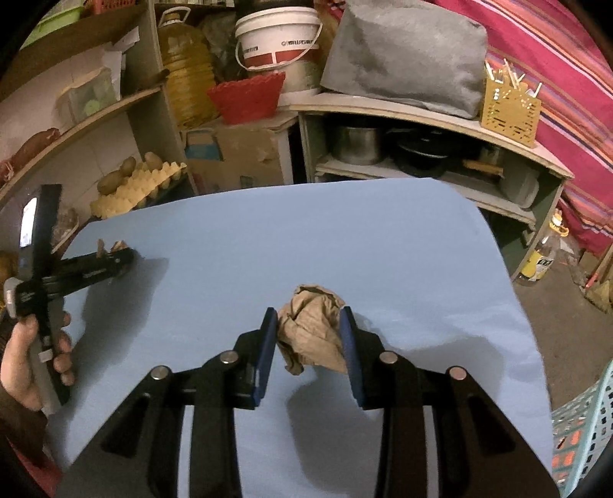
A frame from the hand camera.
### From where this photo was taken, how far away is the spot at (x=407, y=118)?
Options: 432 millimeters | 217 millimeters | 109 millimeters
432 millimeters

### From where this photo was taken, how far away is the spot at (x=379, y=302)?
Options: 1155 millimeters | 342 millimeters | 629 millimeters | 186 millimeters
186 millimeters

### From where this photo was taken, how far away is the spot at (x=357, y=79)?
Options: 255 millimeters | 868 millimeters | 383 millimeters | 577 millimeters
577 millimeters

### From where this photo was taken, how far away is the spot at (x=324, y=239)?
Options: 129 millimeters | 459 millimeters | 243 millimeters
243 millimeters

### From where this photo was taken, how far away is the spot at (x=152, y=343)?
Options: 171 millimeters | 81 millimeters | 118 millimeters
171 millimeters

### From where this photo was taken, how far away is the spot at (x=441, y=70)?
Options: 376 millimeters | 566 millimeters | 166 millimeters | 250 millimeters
376 millimeters

